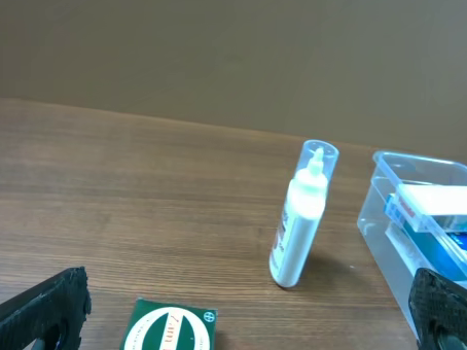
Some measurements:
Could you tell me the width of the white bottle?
3.1 cm
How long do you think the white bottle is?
13.9 cm
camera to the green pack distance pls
23.0 cm
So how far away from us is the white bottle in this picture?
27.4 cm
